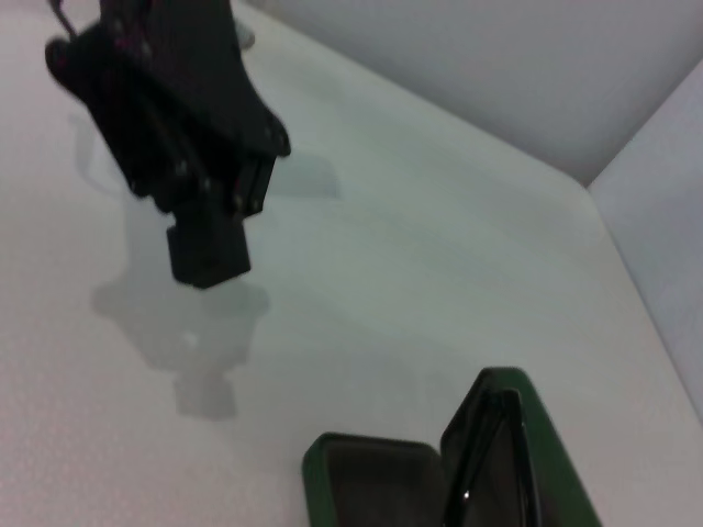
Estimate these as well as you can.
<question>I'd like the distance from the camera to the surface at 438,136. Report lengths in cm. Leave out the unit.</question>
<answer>66.6</answer>
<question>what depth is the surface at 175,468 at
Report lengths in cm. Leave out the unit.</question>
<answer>27.0</answer>
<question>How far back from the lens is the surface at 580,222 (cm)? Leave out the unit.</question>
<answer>70.8</answer>
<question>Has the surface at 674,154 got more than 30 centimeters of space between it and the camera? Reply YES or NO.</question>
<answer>YES</answer>
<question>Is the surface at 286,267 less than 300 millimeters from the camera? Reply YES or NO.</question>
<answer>NO</answer>
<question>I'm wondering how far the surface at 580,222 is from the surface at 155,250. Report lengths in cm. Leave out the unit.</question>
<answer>49.6</answer>
